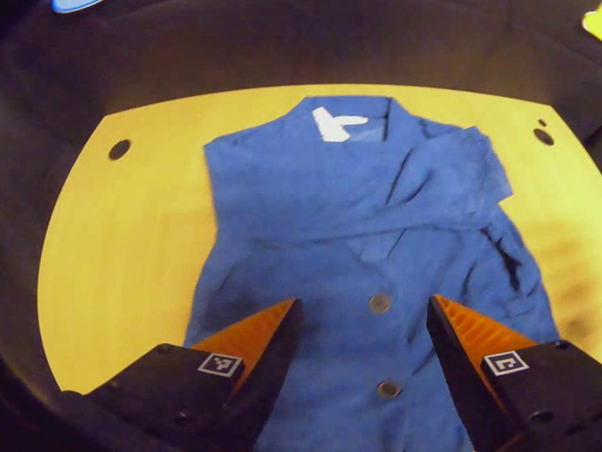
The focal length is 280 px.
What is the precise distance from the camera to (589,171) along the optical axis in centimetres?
30.6

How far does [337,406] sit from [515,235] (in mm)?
314

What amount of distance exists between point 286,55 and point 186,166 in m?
0.253

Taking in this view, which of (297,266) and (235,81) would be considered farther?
(235,81)

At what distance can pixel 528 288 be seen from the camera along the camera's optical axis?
0.784 ft

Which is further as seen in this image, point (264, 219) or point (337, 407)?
point (264, 219)

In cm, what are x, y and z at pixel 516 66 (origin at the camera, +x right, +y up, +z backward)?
(36.8, 32.9, -29.3)

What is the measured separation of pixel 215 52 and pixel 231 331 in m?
0.444

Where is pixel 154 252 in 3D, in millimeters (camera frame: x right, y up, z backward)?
(-204, -44, -336)

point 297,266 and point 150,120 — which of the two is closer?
point 297,266

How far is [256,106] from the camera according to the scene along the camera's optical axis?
43.2 centimetres

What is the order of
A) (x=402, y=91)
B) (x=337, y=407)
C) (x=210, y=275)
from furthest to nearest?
(x=402, y=91), (x=210, y=275), (x=337, y=407)

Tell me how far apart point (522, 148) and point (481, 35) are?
9.50 inches

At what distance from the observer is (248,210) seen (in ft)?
1.140

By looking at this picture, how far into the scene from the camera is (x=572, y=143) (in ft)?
1.115

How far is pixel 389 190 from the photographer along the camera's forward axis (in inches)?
12.97

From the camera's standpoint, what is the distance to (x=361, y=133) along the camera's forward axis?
382mm

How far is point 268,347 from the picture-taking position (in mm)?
102

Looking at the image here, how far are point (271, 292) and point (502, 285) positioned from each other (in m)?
0.270

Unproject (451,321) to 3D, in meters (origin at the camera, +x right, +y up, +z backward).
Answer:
(0.066, -0.052, -0.106)

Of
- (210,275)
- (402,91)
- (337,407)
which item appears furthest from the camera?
(402,91)

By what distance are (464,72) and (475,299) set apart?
43.5cm

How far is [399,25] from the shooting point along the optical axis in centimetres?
28.3
